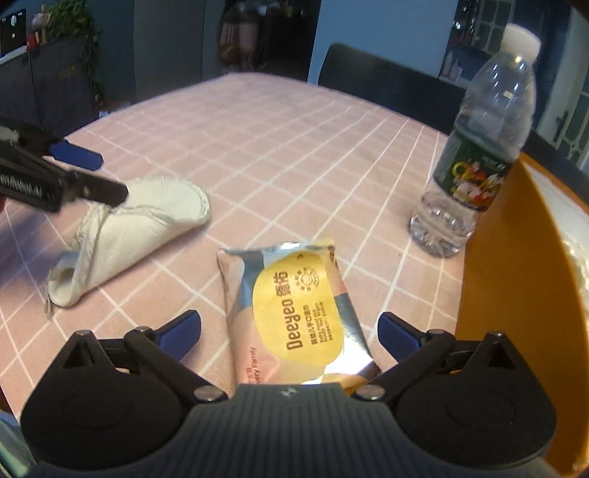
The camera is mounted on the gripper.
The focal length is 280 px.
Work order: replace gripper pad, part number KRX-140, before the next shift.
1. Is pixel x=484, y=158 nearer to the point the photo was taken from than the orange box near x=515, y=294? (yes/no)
No
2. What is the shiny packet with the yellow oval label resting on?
It is resting on the pink table surface.
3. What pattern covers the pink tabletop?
A grid of white lines
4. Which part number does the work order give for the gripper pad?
The work order gives part number KRX-140.
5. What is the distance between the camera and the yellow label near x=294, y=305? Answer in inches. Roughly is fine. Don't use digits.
Six inches
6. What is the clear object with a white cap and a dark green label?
A plastic bottle
